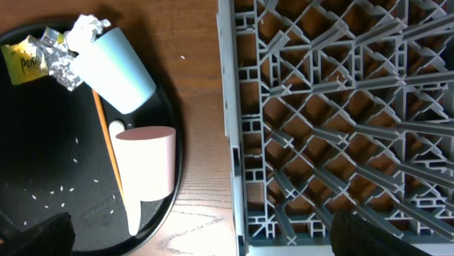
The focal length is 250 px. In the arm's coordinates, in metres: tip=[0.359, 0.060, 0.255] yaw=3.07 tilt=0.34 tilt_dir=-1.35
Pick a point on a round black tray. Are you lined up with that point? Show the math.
Round black tray: at (20, 122)
Where the gripper would land: (221, 145)
Offset right in the picture ≈ -0.305 m
Offset up in the picture ≈ 0.028 m
Picture right, in the arm's axes = (cos(yaw), sin(yaw)) = (cos(3.07), sin(3.07)) = (-0.997, 0.072)
Picture up, in the arm's axes = (-sin(yaw), cos(yaw)) = (-0.072, -0.997)
Move = offset right * picture right + offset up * picture up = -0.305 * (-0.997, 0.072) + 0.028 * (-0.072, -0.997) = (0.302, -0.050) m
Target = tip + move = (0.359, 0.060) + (0.302, -0.050) = (0.661, 0.010) m
Distance to move = sqrt(0.302^2 + (-0.050)^2) = 0.306 m
Lined up (within 0.02 m)? 0.306 >= 0.02, so no
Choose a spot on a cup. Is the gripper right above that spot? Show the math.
Cup: at (107, 66)
Where the gripper would land: (221, 145)
Offset right in the picture ≈ -0.128 m
Offset up in the picture ≈ 0.096 m
Picture right, in the arm's axes = (cos(yaw), sin(yaw)) = (cos(3.07), sin(3.07)) = (-0.997, 0.072)
Picture up, in the arm's axes = (-sin(yaw), cos(yaw)) = (-0.072, -0.997)
Move = offset right * picture right + offset up * picture up = -0.128 * (-0.997, 0.072) + 0.096 * (-0.072, -0.997) = (0.121, -0.105) m
Target = tip + move = (0.359, 0.060) + (0.121, -0.105) = (0.480, -0.045) m
Distance to move = sqrt(0.121^2 + (-0.105)^2) = 0.160 m
Lined up (within 0.02 m)? 0.160 >= 0.02, so no
